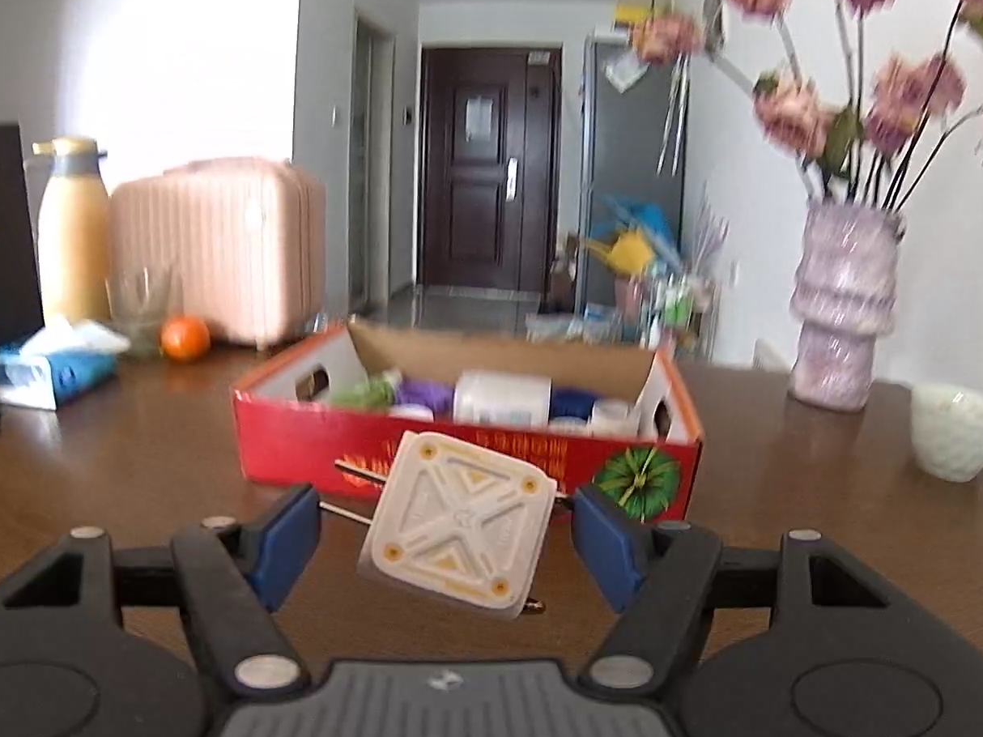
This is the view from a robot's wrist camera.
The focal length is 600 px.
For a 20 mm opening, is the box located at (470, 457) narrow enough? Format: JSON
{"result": false}

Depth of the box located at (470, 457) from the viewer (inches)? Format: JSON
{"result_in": 5}

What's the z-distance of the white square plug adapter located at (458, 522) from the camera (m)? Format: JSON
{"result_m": 0.13}

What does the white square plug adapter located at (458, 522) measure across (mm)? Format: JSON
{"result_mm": 37}

